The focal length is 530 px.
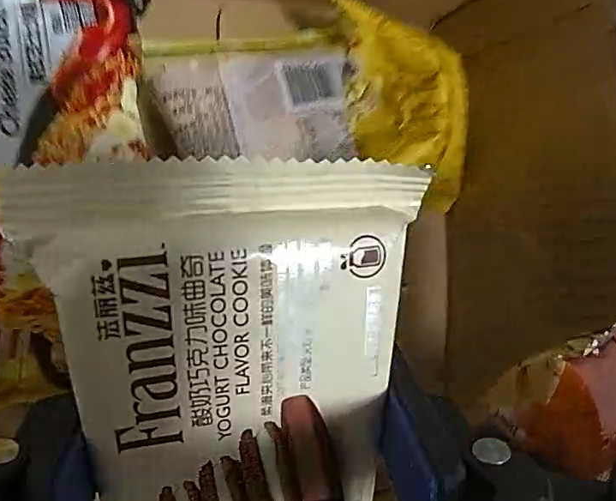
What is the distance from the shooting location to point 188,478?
0.299 ft

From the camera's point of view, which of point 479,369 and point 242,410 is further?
point 479,369

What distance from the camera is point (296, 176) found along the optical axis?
0.085 m

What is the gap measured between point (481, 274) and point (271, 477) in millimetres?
177

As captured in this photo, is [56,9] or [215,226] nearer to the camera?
[215,226]

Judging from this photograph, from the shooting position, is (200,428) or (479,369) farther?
(479,369)

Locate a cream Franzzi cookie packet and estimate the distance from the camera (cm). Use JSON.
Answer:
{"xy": [228, 365], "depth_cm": 8.9}

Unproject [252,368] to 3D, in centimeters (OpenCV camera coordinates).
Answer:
(-0.9, 2.1, 9.1)

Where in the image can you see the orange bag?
[581,401]

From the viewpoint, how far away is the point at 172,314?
8.4 centimetres

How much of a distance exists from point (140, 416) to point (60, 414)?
0.016m

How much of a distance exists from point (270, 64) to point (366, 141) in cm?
4.6

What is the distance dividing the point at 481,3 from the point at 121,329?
0.225 m

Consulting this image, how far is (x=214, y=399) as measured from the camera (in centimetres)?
8.9

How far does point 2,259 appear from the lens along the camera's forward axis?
0.141 metres

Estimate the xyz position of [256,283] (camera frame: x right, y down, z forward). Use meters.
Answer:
(-0.008, 0.006, 0.087)

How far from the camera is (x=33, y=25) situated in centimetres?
15.0

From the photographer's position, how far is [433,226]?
259 mm

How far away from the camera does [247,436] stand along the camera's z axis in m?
0.094
